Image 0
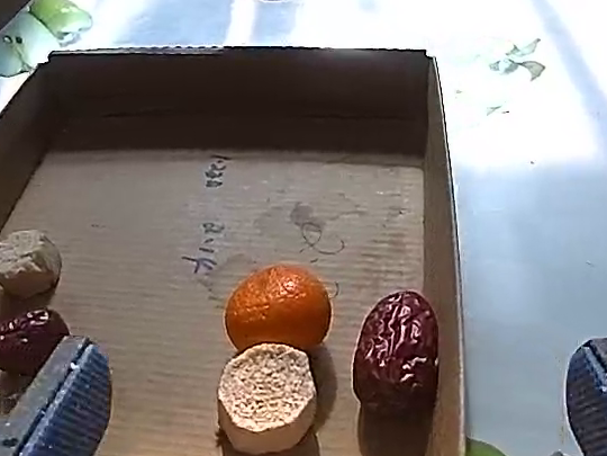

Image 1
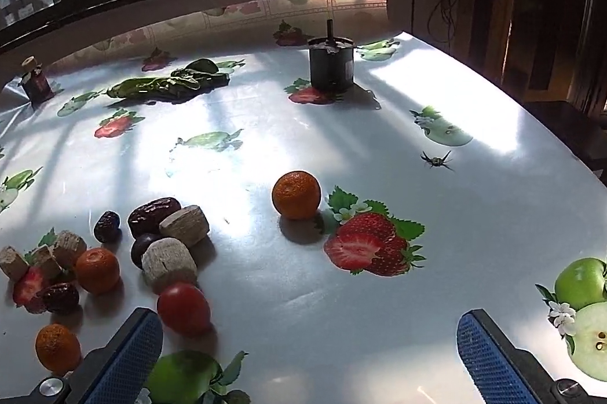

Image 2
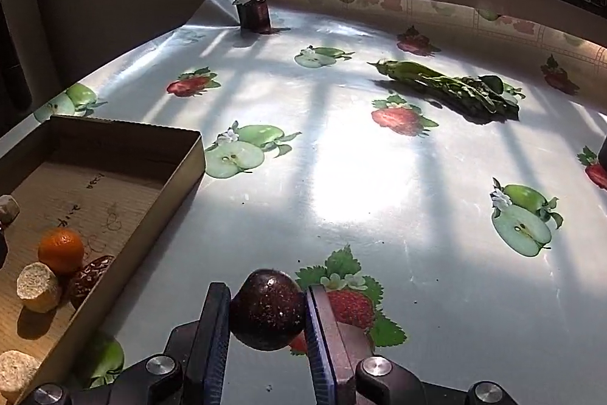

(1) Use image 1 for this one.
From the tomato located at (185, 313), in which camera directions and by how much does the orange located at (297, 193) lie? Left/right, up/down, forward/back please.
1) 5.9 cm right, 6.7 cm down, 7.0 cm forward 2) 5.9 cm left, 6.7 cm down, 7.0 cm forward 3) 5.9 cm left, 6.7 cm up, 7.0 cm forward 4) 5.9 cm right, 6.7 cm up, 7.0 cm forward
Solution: 4)
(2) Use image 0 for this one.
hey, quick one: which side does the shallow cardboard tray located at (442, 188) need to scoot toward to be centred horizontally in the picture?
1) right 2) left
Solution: 2)
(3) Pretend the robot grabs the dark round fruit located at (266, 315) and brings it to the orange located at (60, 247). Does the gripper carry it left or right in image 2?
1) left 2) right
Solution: 1)
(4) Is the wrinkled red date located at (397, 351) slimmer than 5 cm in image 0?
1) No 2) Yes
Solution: 2)
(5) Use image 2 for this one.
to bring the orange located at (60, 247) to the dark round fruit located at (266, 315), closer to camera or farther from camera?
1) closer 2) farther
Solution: 1)
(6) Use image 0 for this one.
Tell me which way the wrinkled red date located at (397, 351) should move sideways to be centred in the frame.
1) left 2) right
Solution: 1)
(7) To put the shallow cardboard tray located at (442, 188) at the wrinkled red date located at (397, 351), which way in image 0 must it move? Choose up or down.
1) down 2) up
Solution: 1)
